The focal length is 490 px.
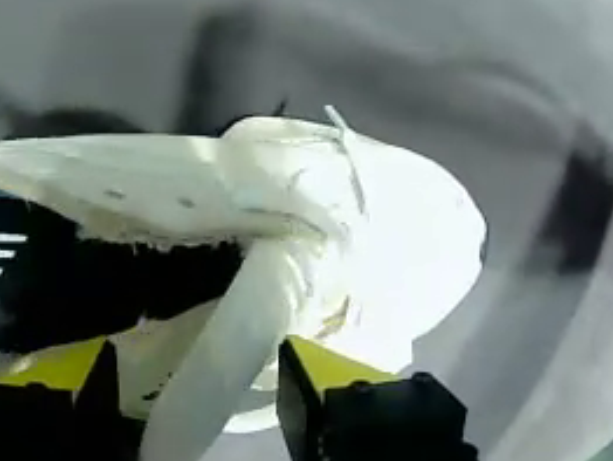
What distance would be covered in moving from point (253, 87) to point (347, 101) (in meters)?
0.05

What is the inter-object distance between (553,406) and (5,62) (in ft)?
1.48

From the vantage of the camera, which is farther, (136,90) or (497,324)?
(497,324)

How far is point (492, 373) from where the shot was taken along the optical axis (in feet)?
1.04

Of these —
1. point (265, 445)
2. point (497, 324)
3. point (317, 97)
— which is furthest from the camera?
point (497, 324)

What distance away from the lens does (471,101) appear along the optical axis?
0.27 metres

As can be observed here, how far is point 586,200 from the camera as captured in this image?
0.34 m

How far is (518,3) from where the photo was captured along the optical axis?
277 mm

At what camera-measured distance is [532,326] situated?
0.33m

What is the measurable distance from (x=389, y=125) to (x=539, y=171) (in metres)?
0.13

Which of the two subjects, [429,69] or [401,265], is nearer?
[401,265]

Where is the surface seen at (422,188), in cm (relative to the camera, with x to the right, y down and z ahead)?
(4.5, -1.5, 18.6)

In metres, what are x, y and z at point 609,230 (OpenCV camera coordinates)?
(0.260, 0.010, 0.365)

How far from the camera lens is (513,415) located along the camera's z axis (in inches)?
13.52

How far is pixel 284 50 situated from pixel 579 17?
25.6 cm

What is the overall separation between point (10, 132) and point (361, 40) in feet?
0.54

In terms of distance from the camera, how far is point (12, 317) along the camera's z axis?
14.5 centimetres

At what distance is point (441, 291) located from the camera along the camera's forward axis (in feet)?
0.67

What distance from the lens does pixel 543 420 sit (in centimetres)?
37.0

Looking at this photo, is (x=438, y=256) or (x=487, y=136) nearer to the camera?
(x=438, y=256)

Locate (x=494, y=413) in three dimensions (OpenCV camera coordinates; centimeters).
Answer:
(14.3, 13.5, 33.0)

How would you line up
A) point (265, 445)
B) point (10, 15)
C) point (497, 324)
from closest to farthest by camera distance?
point (10, 15) → point (265, 445) → point (497, 324)

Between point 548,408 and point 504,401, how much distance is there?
3.02 inches
